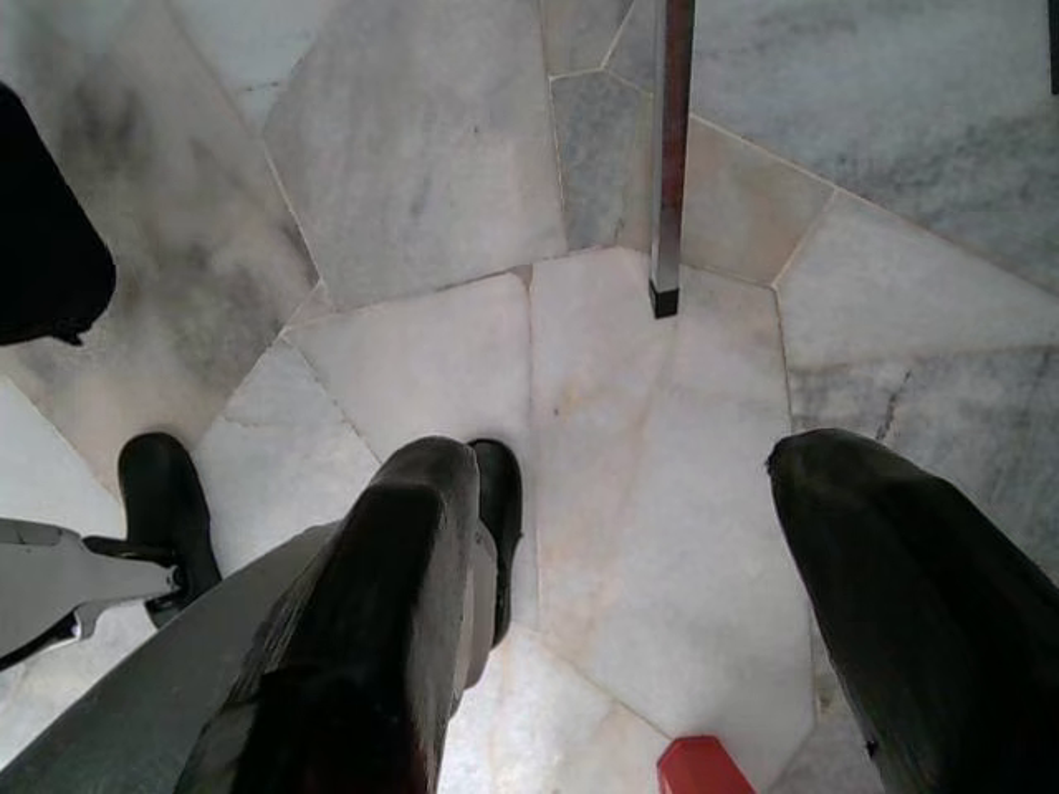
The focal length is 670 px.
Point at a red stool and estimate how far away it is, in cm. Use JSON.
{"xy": [697, 765], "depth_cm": 60.1}
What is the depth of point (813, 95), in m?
0.645
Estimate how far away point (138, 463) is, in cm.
63.9
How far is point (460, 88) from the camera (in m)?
0.647
